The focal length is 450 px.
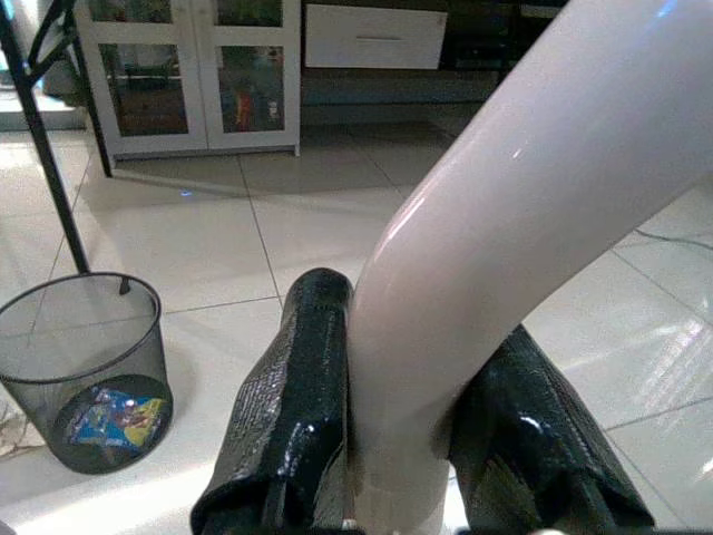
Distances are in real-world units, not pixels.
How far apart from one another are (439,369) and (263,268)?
109.0 cm

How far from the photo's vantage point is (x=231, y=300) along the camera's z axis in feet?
3.348

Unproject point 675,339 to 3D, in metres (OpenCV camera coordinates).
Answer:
(0.740, 0.175, 1.033)

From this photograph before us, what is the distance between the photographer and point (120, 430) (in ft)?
2.230

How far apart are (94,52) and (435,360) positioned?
5.215 feet

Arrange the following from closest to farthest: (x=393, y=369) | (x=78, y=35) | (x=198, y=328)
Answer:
(x=393, y=369) → (x=198, y=328) → (x=78, y=35)

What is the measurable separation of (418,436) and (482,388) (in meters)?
0.014

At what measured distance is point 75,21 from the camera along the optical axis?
48.88 inches

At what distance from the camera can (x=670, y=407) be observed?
87.5 centimetres

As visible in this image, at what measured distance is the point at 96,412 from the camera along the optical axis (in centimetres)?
64.2

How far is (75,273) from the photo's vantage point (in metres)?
1.075

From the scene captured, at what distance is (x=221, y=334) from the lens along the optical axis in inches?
36.74

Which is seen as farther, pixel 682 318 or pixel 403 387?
pixel 682 318

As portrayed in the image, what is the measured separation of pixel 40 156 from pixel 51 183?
0.058m

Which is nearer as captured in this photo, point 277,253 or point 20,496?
point 20,496

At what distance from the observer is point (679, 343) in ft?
3.347

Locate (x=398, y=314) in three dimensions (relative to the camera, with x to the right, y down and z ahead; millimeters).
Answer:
(6, 7, 59)
